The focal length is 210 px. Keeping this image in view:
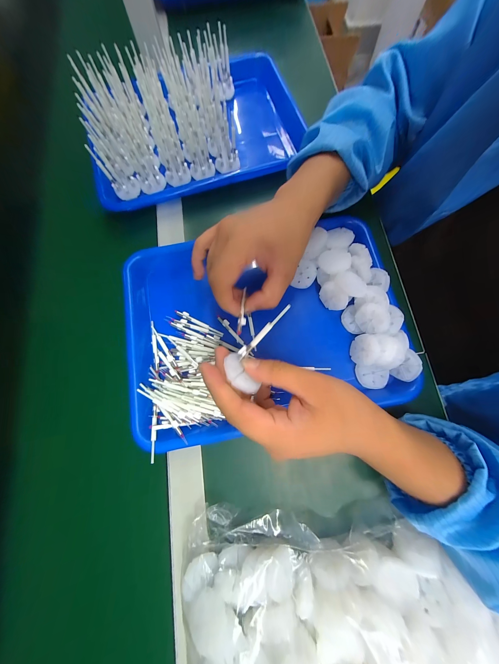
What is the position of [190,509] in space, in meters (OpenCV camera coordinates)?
(-0.064, 0.195, 0.235)

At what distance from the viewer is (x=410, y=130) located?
0.247m

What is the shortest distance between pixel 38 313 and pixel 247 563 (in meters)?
0.790

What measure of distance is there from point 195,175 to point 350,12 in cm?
203.2

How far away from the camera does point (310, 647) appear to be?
18.4 centimetres

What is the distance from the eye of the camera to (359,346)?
0.845ft

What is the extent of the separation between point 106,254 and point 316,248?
67.8cm

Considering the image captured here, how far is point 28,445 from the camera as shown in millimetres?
569

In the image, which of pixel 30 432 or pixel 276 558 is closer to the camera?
pixel 276 558

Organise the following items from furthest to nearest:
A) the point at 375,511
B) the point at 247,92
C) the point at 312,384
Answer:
the point at 247,92
the point at 375,511
the point at 312,384

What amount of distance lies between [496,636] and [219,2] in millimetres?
1011

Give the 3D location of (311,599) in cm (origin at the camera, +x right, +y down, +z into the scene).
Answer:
(5.7, 24.2, 19.3)

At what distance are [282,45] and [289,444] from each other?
79.0cm

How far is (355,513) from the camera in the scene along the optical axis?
0.237 meters

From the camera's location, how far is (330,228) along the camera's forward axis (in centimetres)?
29.3

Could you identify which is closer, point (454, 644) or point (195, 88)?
point (454, 644)

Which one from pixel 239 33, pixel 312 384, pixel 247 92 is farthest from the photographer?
pixel 239 33

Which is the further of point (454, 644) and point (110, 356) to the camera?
point (110, 356)

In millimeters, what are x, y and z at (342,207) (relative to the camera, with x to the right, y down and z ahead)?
(124, -167, 283)

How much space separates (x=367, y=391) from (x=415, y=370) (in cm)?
5.6

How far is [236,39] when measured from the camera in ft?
1.519

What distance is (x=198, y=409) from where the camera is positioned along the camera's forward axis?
23.9cm

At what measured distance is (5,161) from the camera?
45.9cm
